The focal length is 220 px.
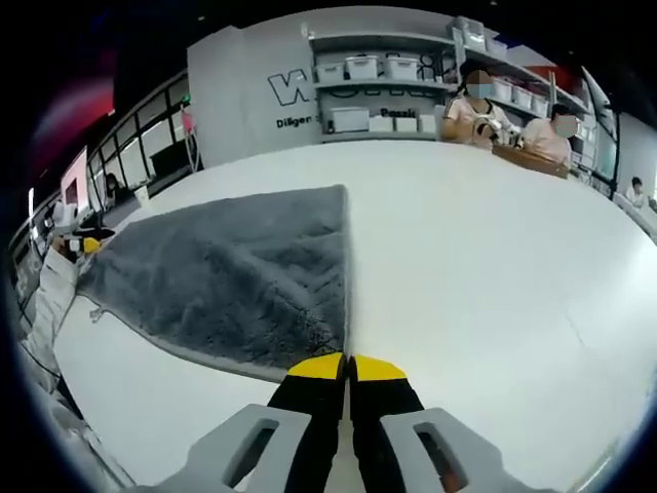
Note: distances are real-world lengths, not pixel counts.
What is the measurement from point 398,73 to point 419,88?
740mm

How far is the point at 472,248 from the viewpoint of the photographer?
199 millimetres

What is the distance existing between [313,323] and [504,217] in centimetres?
29.8

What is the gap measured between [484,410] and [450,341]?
5.4 cm

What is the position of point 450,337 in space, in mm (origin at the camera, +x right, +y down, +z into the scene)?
(73, 54, 124)

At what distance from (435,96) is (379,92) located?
733 millimetres

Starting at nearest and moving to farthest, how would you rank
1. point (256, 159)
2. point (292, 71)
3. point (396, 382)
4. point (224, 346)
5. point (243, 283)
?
point (396, 382) < point (224, 346) < point (243, 283) < point (256, 159) < point (292, 71)

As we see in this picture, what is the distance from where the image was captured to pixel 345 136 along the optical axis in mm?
1994

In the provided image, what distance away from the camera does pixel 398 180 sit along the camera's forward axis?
1.282ft

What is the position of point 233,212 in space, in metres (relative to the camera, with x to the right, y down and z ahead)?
(-0.176, -0.072, 0.322)

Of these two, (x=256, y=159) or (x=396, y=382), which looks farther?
(x=256, y=159)

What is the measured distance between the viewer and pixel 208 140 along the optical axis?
221.3cm

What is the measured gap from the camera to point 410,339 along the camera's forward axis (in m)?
0.13

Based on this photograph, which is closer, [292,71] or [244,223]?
[244,223]

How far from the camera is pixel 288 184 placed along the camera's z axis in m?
0.43

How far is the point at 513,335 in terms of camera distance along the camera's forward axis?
11.3 centimetres

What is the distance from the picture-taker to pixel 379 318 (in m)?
0.14

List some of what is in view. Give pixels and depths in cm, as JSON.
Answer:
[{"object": "grey towel", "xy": [241, 267], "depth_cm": 19.4}, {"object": "white table", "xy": [494, 257], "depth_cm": 18.2}]
